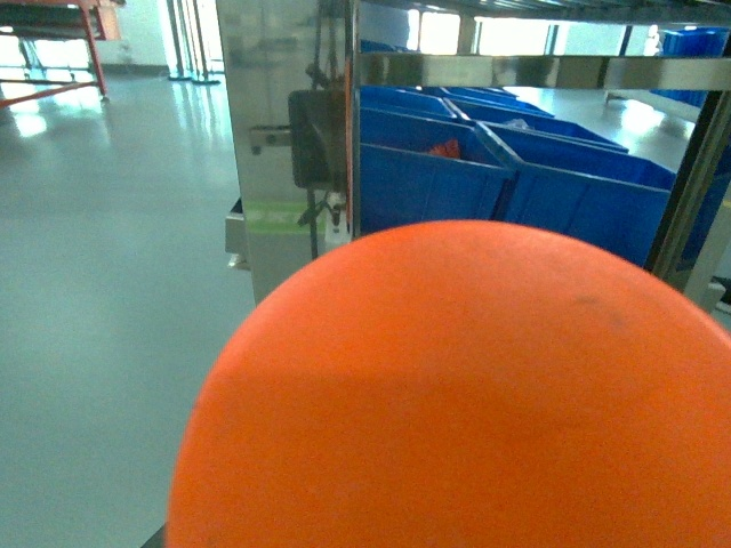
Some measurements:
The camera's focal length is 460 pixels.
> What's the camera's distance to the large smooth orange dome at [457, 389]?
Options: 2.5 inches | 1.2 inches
2.5 inches
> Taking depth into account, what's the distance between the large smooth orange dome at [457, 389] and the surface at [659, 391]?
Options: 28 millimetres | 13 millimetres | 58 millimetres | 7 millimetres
28 millimetres
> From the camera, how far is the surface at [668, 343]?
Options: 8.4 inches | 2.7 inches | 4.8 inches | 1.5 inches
2.7 inches
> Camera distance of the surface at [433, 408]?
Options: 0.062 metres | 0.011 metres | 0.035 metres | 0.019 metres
0.062 metres
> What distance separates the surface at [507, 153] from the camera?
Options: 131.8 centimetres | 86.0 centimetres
86.0 centimetres
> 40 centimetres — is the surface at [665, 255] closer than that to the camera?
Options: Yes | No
No
